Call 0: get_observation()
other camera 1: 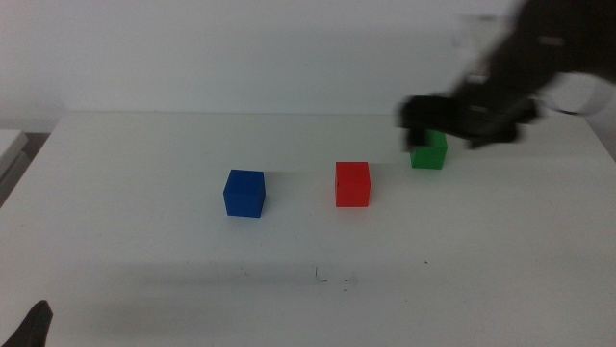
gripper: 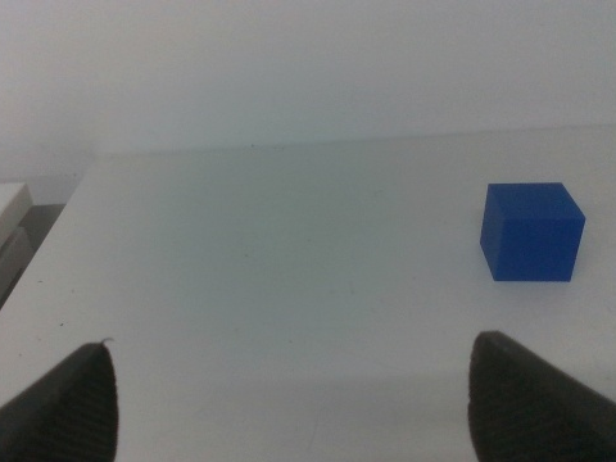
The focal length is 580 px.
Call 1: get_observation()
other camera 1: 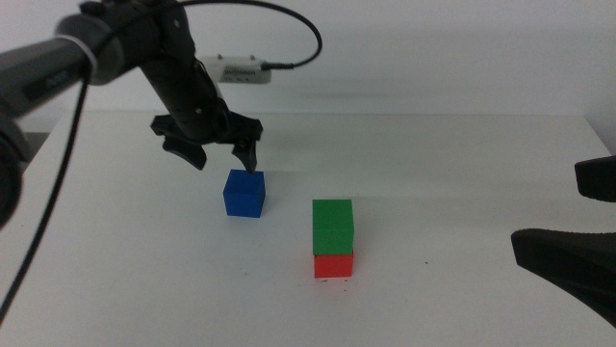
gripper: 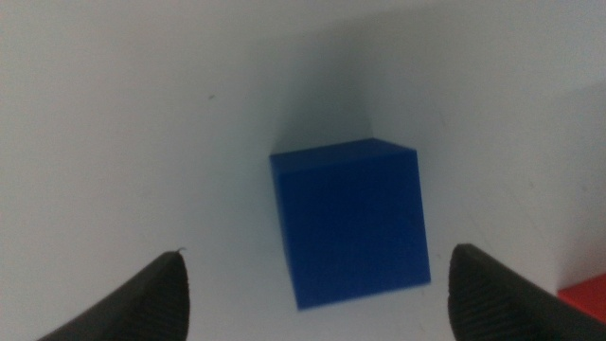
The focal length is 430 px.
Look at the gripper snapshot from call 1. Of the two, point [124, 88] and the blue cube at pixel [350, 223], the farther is point [124, 88].
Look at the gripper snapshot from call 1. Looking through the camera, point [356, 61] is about 19.0 centimetres away.
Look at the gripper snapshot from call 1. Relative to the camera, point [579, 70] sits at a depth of 20.5 centimetres.
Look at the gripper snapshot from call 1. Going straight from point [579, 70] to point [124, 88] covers 20.8 centimetres.
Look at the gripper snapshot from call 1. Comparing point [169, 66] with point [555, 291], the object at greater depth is point [555, 291].
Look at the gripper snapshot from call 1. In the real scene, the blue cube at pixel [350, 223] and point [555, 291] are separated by 14.2 centimetres, point to point.
